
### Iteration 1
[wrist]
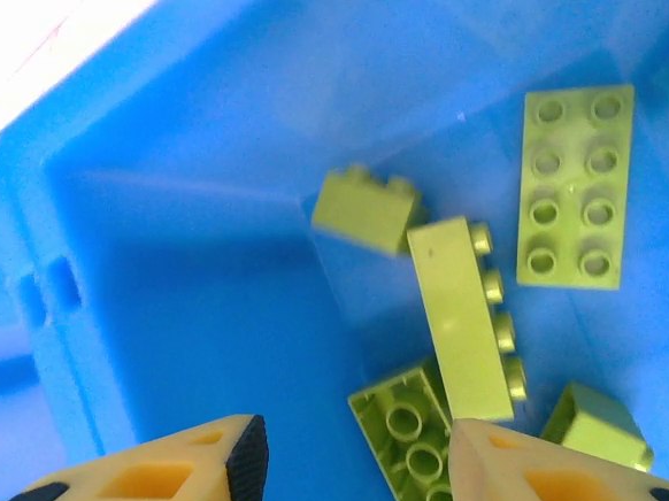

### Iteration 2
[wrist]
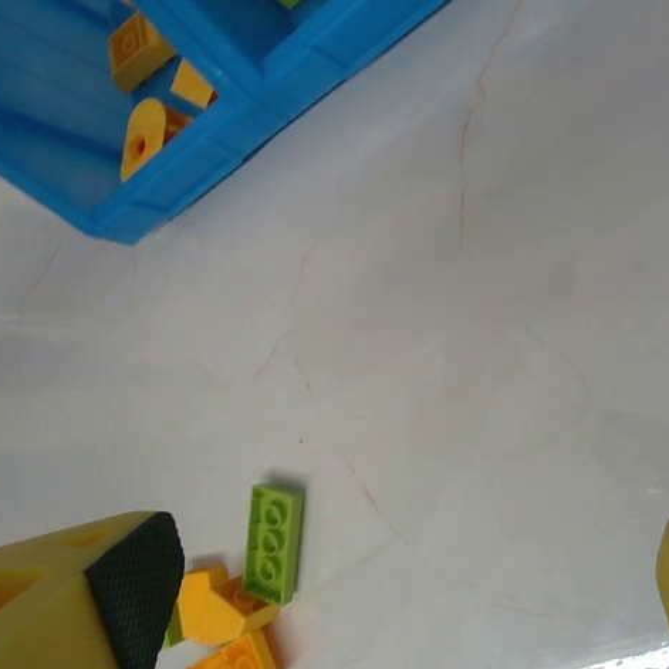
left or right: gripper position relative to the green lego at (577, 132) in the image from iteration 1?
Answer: left
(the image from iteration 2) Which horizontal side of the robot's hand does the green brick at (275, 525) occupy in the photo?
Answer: left
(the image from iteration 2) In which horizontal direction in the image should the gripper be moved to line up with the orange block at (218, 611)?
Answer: left
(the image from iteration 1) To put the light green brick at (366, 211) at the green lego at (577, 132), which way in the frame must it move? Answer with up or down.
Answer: up
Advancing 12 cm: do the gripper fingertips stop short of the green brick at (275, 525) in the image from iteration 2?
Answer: yes
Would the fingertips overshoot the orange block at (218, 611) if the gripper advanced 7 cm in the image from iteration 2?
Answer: no
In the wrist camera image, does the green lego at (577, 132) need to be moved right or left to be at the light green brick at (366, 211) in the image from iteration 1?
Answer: left
